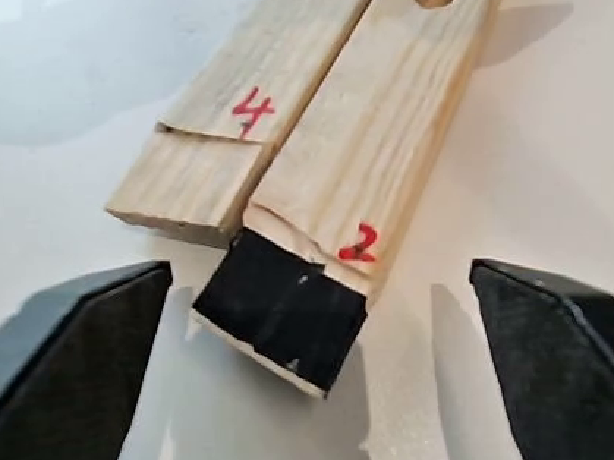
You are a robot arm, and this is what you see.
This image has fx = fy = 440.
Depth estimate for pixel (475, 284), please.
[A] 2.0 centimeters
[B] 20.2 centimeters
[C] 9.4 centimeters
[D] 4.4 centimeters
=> C
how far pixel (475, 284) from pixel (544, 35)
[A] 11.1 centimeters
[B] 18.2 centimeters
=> A
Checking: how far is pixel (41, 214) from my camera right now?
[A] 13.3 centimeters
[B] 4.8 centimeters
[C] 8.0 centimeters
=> A
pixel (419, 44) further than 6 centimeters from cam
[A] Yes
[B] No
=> A
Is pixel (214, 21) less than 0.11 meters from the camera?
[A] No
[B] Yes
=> A
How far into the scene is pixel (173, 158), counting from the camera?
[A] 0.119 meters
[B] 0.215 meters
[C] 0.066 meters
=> A
